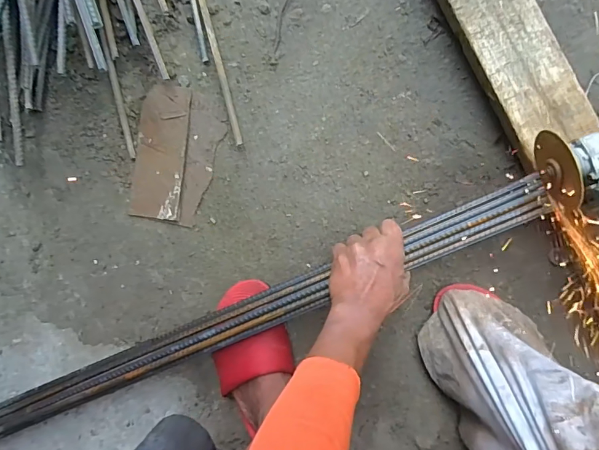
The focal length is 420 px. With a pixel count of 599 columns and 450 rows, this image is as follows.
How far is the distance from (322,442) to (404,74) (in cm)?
49.3

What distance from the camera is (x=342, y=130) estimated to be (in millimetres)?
609

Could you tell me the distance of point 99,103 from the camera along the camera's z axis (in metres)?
0.654

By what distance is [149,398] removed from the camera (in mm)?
632

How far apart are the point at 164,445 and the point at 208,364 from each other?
0.250 m

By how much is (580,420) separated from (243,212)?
46.2 cm

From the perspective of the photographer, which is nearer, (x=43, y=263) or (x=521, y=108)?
(x=521, y=108)

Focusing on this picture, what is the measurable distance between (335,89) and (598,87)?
14.26 inches

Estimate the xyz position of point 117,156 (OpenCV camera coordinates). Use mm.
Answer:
(-276, -104, 643)

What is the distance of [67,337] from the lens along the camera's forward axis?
641 millimetres

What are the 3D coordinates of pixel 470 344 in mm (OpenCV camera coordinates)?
(196, 137, 475)

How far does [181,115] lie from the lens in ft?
2.056

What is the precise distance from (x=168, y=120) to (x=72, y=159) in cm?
16.3

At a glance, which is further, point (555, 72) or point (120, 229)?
point (120, 229)

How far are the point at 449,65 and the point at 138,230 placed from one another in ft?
1.683

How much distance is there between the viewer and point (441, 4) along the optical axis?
571mm

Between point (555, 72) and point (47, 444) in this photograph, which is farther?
point (47, 444)

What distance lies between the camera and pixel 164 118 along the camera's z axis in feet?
2.061

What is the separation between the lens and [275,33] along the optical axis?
0.626 meters

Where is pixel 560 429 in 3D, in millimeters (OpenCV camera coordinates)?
(207, 162, 326)

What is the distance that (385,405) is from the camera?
59.2 centimetres
